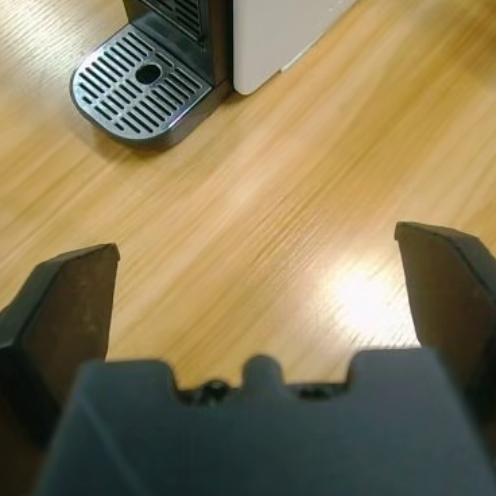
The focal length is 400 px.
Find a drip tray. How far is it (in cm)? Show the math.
Pixel: (132, 88)
Opposite edges: (89, 54), (188, 132)
Apparent size = sqrt((188 - 89)^2 + (132 - 54)^2) = 126 px
Real size ≈ 8.8 cm
Distance = focal length * real size / apparent size = 400 * 8.8 / 126 = 27.9 cm
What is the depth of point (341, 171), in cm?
29.9
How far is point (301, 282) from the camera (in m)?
0.274
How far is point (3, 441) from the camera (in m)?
0.075
